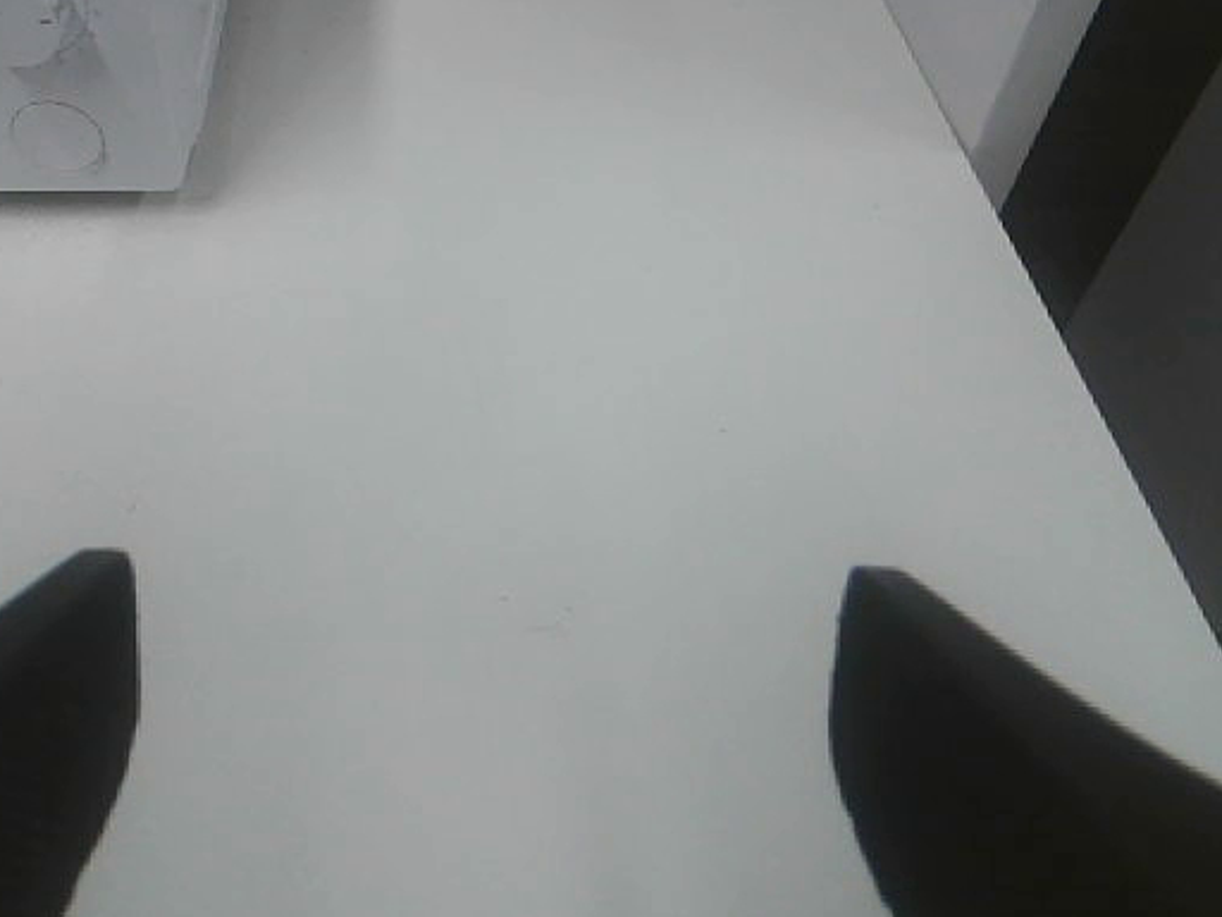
Prompt: Compared with the left side of the image, does the right side show more or less of the power knob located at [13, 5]?
Response: Less

Prompt: Would the power knob appear on the right or left if this photo were shown unmirrored?
Response: Left

